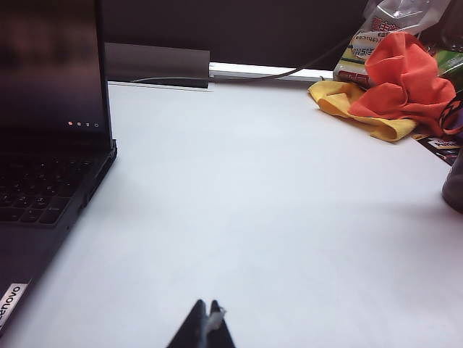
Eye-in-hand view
Operator: Determine whether the laptop is positioned to the right of the gripper in the frame.
A. No
B. Yes
Robot: A
Operator: How far to the left or right of where the gripper is pointing is the logo near 15,291?
A. 142 millimeters to the right
B. 142 millimeters to the left
Robot: B
Operator: How far does the TCP still need to travel forward to reach the level of the laptop?
A. 271 millimeters
B. 129 millimeters
C. 29 millimeters
D. 62 millimeters
Robot: A
